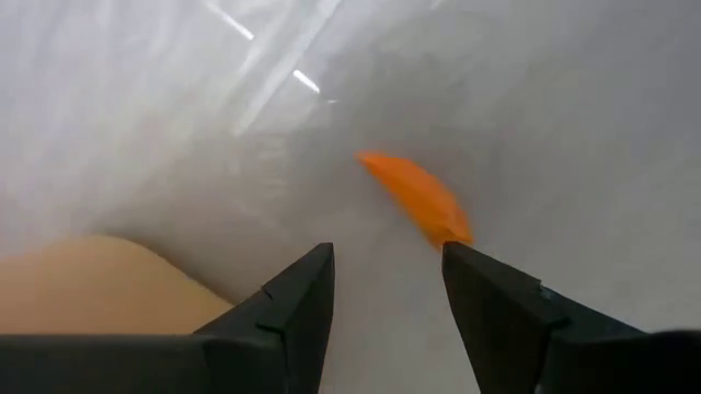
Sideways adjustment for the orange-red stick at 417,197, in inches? 0.5 to the right
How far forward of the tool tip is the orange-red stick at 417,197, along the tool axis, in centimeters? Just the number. 2.7
